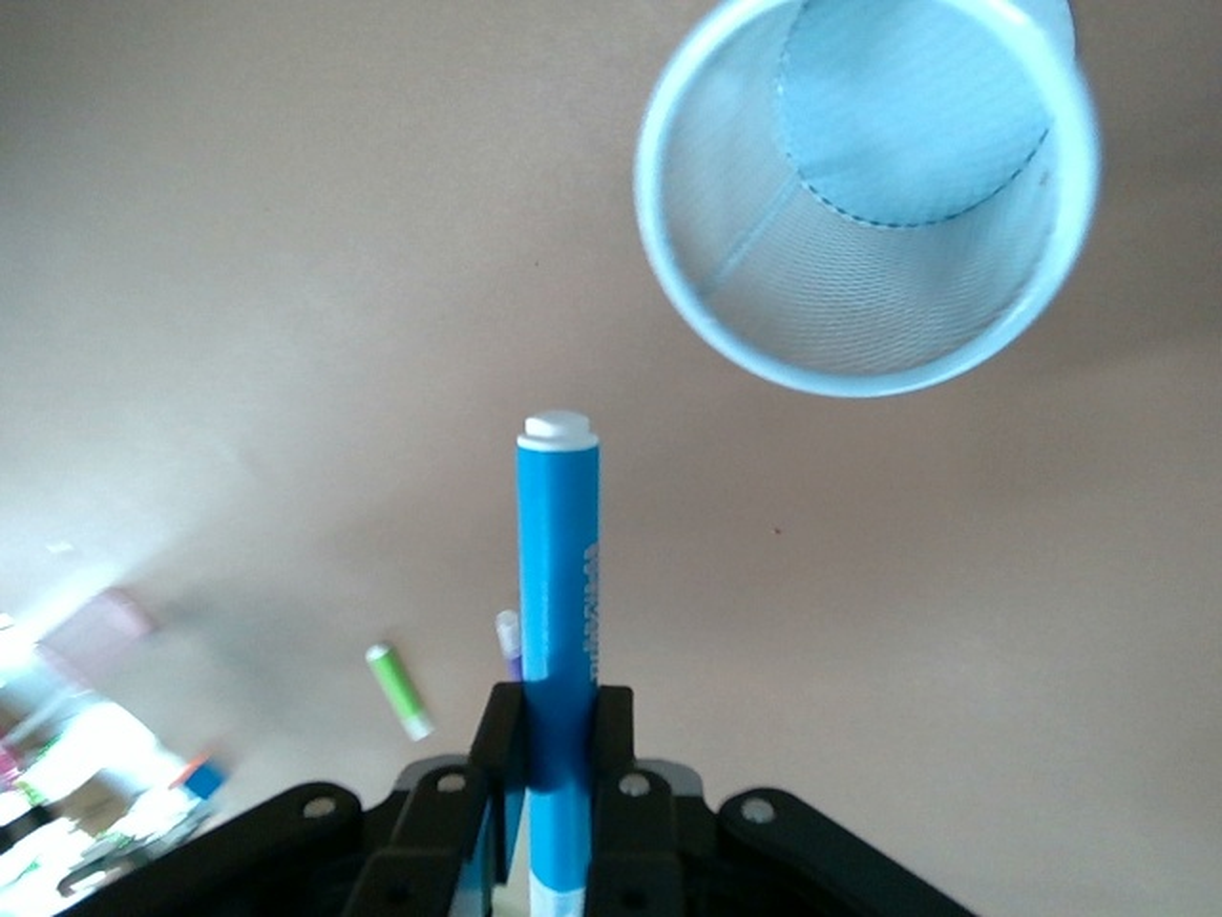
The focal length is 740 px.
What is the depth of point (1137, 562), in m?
0.273
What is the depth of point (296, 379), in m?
0.451
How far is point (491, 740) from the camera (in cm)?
13.4
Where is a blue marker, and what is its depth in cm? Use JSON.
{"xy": [558, 595], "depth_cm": 13.1}
